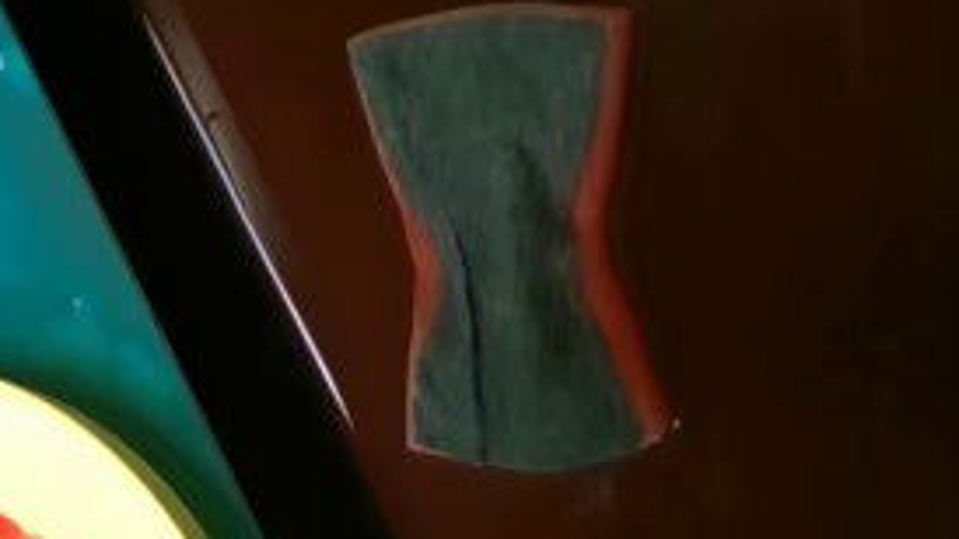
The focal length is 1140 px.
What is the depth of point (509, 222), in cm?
22.0
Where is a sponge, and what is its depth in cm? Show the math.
Pixel: (505, 236)
Endpoints: (484, 4), (530, 471)
Size in pixels = √((530 − 484)² + (471 − 4)²) = 469 px
Actual size ≈ 9.1 cm
Distance = focal length × actual size ÷ size in pixels = 1140 × 9.1 ÷ 469 = 22.1 cm
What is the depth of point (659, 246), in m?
0.236
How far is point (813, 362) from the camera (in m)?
0.230
